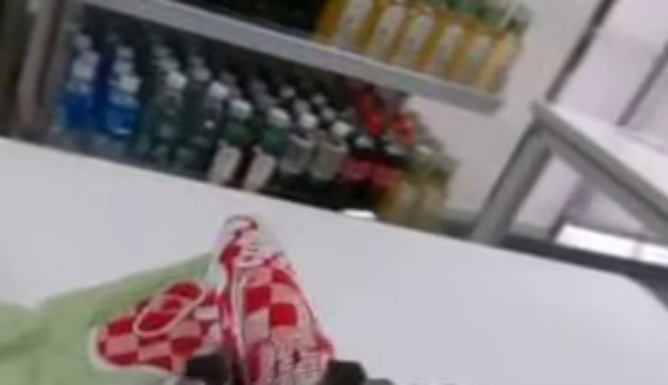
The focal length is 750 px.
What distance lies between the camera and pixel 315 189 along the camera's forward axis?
1534 mm

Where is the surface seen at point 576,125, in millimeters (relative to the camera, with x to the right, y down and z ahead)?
(418, -117, 1367)

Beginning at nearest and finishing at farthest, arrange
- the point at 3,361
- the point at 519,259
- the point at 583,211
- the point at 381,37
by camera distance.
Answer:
1. the point at 3,361
2. the point at 519,259
3. the point at 381,37
4. the point at 583,211

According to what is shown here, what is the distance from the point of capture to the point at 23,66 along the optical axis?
3.516ft

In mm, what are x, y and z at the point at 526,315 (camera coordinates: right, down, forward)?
(149, 98, 614)

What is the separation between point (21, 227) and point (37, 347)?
0.103 m

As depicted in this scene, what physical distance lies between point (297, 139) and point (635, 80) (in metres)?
1.644

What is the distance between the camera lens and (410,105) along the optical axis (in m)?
2.089

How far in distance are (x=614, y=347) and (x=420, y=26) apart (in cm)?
91.7

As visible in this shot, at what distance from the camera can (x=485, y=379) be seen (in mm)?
504

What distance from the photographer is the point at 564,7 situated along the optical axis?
163.3 cm

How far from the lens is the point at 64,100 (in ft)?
3.937

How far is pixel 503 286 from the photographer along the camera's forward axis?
2.108ft

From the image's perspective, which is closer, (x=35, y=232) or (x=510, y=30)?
(x=35, y=232)

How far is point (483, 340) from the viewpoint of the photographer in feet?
1.800

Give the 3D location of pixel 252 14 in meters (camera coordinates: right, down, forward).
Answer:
(-0.147, -0.314, 1.308)

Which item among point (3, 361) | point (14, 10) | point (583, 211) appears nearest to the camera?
point (3, 361)

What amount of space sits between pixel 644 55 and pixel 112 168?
7.988ft

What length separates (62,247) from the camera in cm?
41.4

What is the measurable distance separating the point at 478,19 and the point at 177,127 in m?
0.624

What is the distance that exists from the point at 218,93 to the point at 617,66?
1.709m

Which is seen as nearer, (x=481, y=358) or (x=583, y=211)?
(x=481, y=358)

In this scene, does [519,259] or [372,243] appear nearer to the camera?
[372,243]
